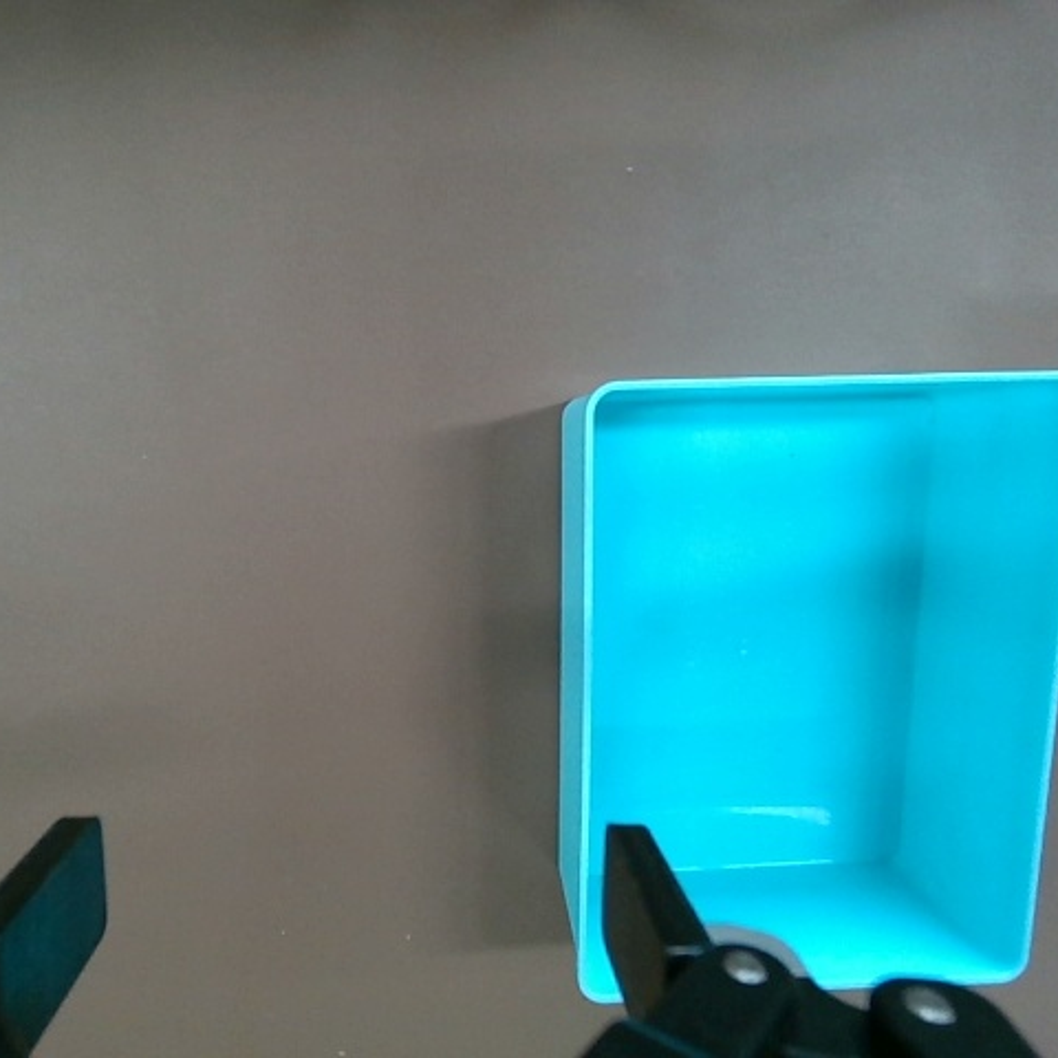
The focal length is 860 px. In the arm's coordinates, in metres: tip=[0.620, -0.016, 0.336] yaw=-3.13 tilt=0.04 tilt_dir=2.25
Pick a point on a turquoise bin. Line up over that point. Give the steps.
Turquoise bin: at (821, 567)
Going straight down, the gripper lands at: (380, 552)
Error right in the picture ~ 0.262 m
Error up in the picture ~ -0.013 m
Picture right, in the arm's axes = (cos(yaw), sin(yaw)) = (cos(-3.13), sin(-3.13)) = (-1.000, -0.012)
Picture up, in the arm's axes = (-sin(yaw), cos(yaw)) = (0.012, -1.000)
Move = error right * picture right + error up * picture up = 0.262 * (-1.000, -0.012) + (-0.013) * (0.012, -1.000) = (-0.262, 0.010) m
Target = tip + move = (0.620, -0.016) + (-0.262, 0.010) = (0.358, -0.006) m
Length of the move = sqrt((-0.262)**2 + 0.010**2) = 0.262 m
Lined up before the move (within 0.02 m)? 0.262 >= 0.02, so no
